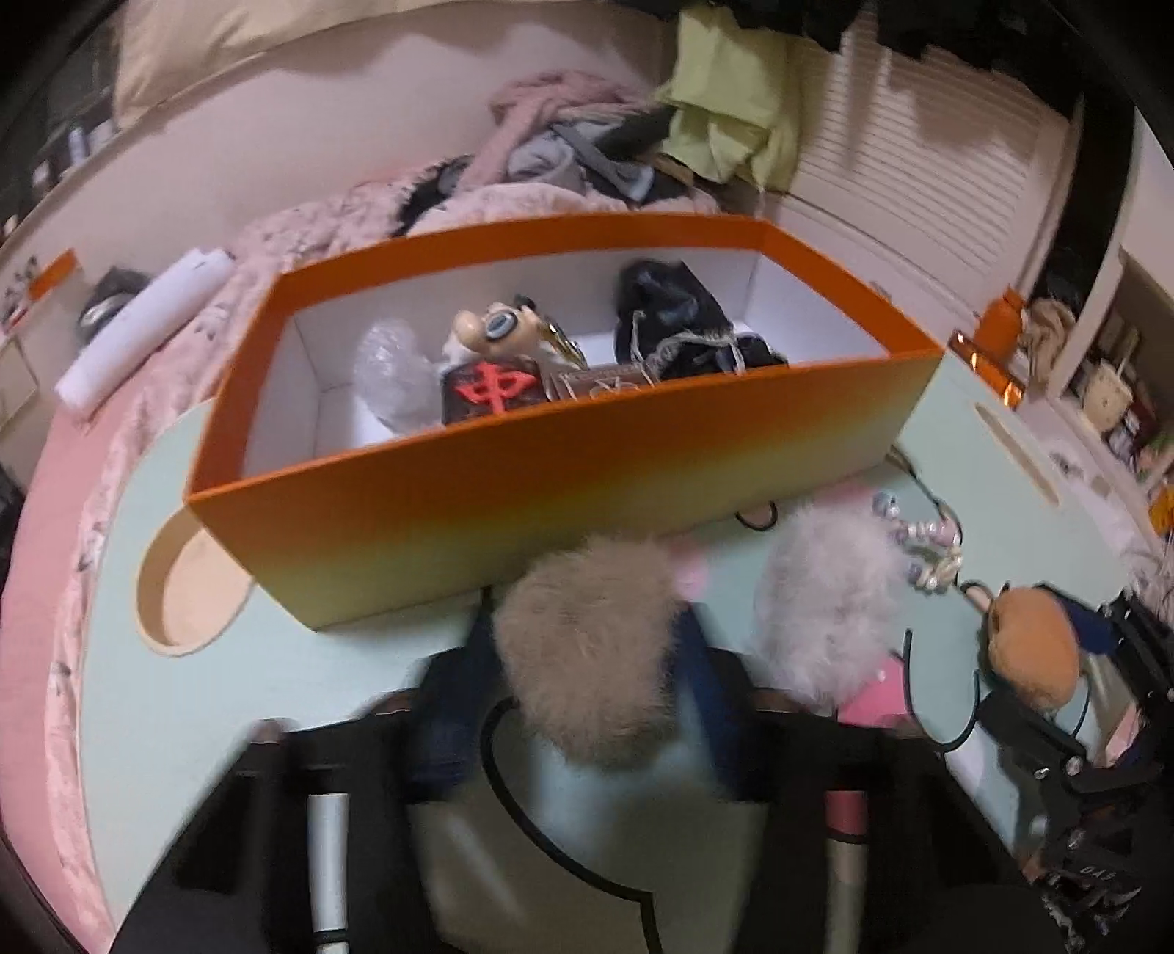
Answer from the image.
Ignore everything else; how wide is the tan plush near x=585, y=627?
Answer: Close to 4.2 cm.
What depth would a depth sensor at the camera report for the orange box?
Answer: Maybe 9.2 cm.
